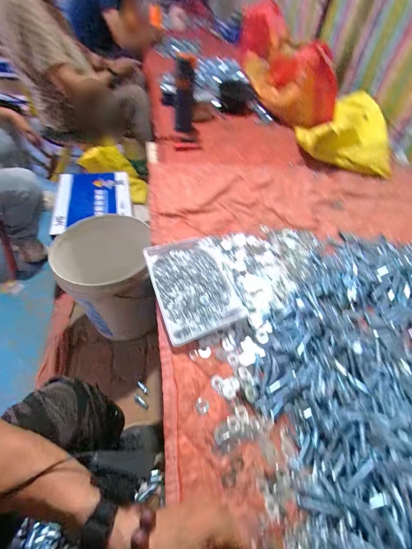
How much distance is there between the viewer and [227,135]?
100.9 centimetres

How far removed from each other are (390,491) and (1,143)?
138.8 centimetres

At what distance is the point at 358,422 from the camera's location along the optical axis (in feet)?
1.23

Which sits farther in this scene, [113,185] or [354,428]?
[113,185]

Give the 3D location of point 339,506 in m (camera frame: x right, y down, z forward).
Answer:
(0.177, 0.308, 0.336)

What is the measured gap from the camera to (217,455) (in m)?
0.38

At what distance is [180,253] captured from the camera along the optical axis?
0.58 m

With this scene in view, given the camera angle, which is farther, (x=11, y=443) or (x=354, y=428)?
(x=354, y=428)

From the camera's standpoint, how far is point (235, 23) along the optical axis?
0.98 metres

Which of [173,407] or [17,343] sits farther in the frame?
[17,343]

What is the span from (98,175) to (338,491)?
3.808 ft

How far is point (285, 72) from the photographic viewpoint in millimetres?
958

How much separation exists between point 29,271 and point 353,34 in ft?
5.39

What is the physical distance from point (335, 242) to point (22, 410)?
27.94 inches

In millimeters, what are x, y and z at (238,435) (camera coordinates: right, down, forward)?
(51, 250, 394)

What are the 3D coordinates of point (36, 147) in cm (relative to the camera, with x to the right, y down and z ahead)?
(-78.9, -59.1, 118.0)

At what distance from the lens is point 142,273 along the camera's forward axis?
67.8 centimetres

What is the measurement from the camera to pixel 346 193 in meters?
0.76

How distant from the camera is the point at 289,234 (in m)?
0.66

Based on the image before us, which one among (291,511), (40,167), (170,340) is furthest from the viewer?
(40,167)

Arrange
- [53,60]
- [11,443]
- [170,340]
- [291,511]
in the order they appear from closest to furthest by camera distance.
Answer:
[11,443] → [291,511] → [170,340] → [53,60]

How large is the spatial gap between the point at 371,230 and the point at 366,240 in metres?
0.08

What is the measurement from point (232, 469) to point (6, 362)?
93.3cm
